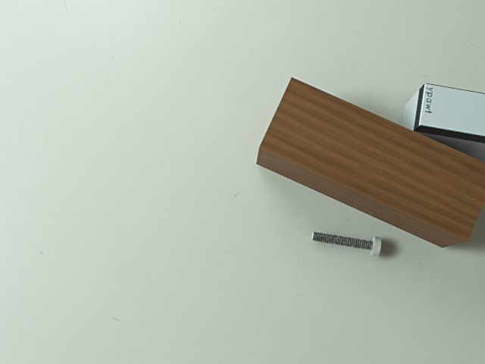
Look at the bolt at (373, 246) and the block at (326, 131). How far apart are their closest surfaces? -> 1.4 cm
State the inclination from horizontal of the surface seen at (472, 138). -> 89°
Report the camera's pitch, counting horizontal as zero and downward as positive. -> 81°
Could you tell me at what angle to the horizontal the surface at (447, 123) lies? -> 0°
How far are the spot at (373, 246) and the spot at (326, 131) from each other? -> 10.4 cm
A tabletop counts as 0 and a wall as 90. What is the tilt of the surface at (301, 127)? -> 0°
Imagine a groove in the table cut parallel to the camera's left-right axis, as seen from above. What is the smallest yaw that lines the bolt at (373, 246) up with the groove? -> 9°
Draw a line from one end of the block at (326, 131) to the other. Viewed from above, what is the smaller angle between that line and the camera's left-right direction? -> 25°
